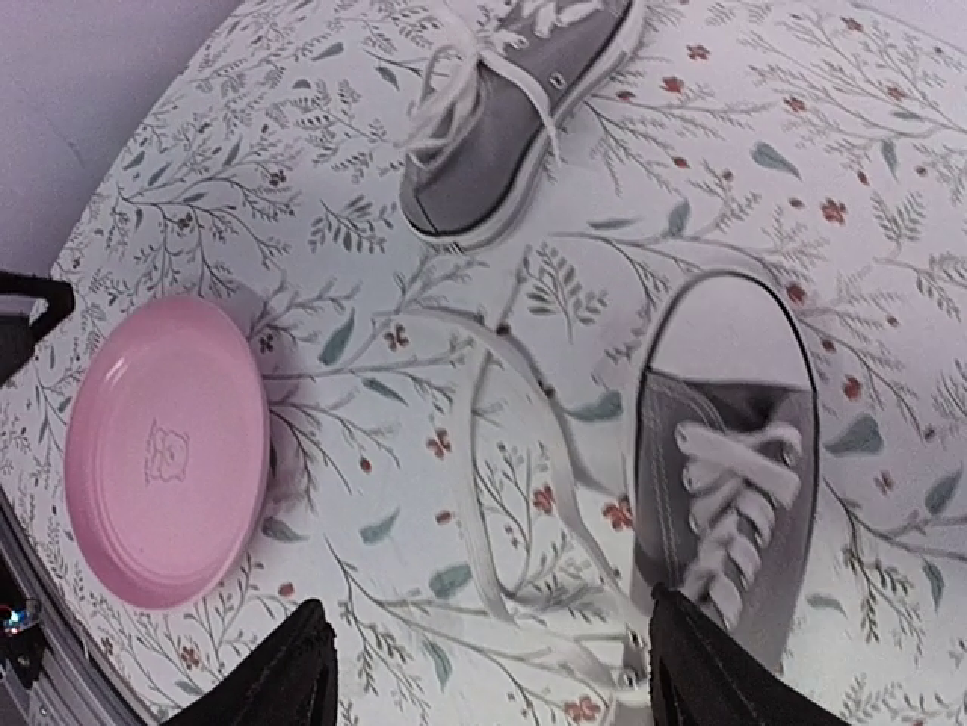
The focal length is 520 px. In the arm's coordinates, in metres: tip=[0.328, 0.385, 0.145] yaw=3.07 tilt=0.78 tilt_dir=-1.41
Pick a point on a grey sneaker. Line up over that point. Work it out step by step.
Grey sneaker: at (727, 468)
Spot straight below the gripper: (560, 564)
Offset right in the image ≈ 0.066 m
Offset up in the image ≈ 0.034 m
Image right, in the arm's axes = (cos(yaw), sin(yaw)) = (cos(3.07), sin(3.07)) = (-0.997, 0.072)
Image up, in the arm's axes = (-sin(yaw), cos(yaw)) = (-0.072, -0.997)
Move = offset right × image right + offset up × image up = 0.066 × (-0.997, 0.072) + 0.034 × (-0.072, -0.997) = (-0.068, -0.029) m
Target = tip + move = (0.328, 0.385) + (-0.068, -0.029) = (0.260, 0.356) m
Distance to move = √((-0.068)² + (-0.029)²) = 0.074 m
Lined up before moving (within 0.02 m)? 0.074 ≥ 0.02, so no
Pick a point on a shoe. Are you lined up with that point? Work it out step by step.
Shoe: at (485, 129)
Spot straight below the gripper: (560, 564)
Offset right in the image ≈ -0.016 m
Offset up in the image ≈ 0.196 m
Image right, in the arm's axes = (cos(yaw), sin(yaw)) = (cos(3.07), sin(3.07)) = (-0.997, 0.072)
Image up, in the arm's axes = (-sin(yaw), cos(yaw)) = (-0.072, -0.997)
Move = offset right × image right + offset up × image up = -0.016 × (-0.997, 0.072) + 0.196 × (-0.072, -0.997) = (0.002, -0.197) m
Target = tip + move = (0.328, 0.385) + (0.002, -0.197) = (0.330, 0.188) m
Distance to move = √(0.002² + (-0.197)²) = 0.197 m
Lined up (within 0.02 m)? 0.197 ≥ 0.02, so no
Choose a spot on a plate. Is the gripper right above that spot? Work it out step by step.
Plate: at (166, 452)
Spot straight below the gripper: (560, 564)
Offset right in the image ≈ -0.242 m
Offset up in the image ≈ 0.057 m
Image right, in the arm's axes = (cos(yaw), sin(yaw)) = (cos(3.07), sin(3.07)) = (-0.997, 0.072)
Image up, in the arm's axes = (-sin(yaw), cos(yaw)) = (-0.072, -0.997)
Move = offset right × image right + offset up × image up = -0.242 × (-0.997, 0.072) + 0.057 × (-0.072, -0.997) = (0.237, -0.074) m
Target = tip + move = (0.328, 0.385) + (0.237, -0.074) = (0.565, 0.311) m
Distance to move = √(0.237² + (-0.074)²) = 0.248 m
Lined up (within 0.02 m)? 0.248 ≥ 0.02, so no
